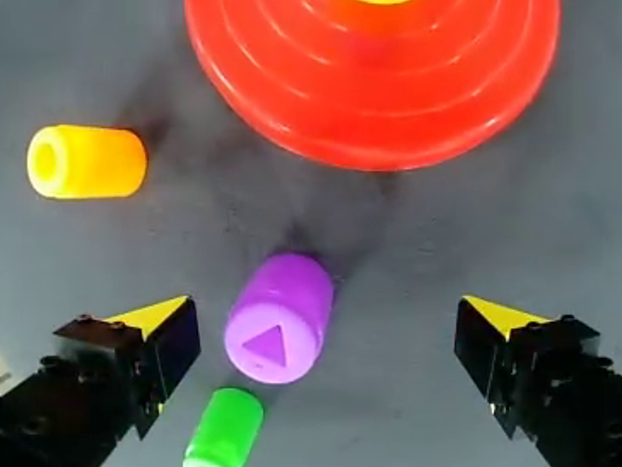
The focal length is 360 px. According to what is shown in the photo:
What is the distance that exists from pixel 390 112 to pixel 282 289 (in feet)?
0.23

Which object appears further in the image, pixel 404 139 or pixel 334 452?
pixel 334 452

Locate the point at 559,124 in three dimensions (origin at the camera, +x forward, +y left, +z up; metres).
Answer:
(0.130, -0.112, 0.046)

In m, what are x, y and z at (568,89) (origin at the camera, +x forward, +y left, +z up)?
(0.126, -0.119, 0.062)

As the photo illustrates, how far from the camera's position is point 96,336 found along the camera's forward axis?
7.0cm

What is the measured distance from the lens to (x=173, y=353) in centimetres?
9.5

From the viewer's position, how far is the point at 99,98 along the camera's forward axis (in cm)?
15.3

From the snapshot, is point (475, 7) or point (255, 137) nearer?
point (475, 7)

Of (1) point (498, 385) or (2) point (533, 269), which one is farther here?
(2) point (533, 269)

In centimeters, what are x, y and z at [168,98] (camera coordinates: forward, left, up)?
(14.9, 6.7, 6.0)

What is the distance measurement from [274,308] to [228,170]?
0.235 feet

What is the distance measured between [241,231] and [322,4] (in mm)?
98

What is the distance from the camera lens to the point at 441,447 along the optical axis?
163 mm

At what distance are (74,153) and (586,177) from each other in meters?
0.22

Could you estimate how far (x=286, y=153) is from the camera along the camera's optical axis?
0.15 meters

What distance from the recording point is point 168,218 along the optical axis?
0.16m

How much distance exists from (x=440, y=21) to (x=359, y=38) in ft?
0.10

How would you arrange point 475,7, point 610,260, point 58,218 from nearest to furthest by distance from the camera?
point 475,7
point 610,260
point 58,218

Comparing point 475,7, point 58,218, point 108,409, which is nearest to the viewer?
point 108,409

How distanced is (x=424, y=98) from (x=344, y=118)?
0.03 metres

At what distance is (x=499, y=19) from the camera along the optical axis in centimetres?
10.7

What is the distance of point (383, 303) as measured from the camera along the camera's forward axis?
0.502 feet

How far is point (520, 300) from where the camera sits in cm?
14.6
